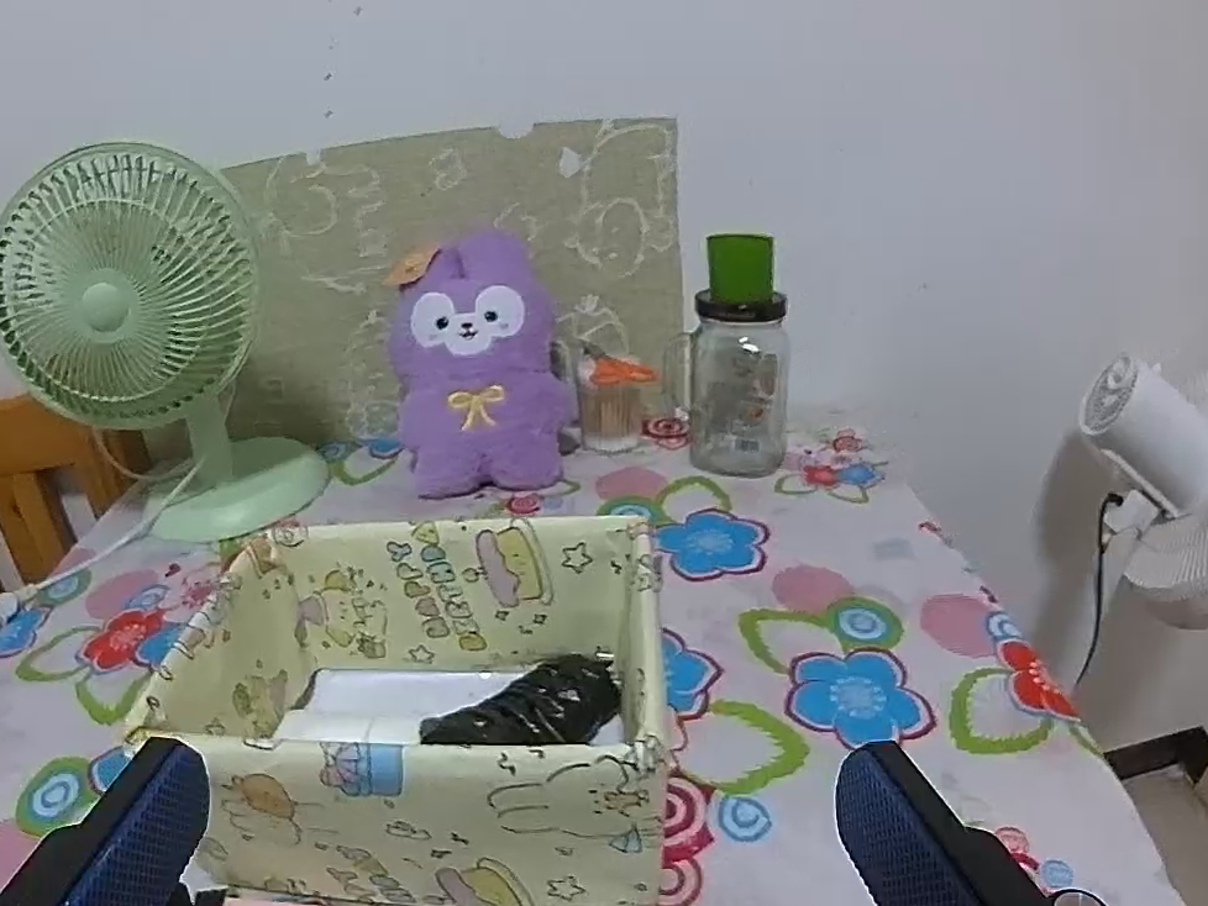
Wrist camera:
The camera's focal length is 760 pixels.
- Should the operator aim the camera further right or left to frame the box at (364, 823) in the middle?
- left
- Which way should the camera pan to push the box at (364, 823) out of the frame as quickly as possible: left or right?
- right
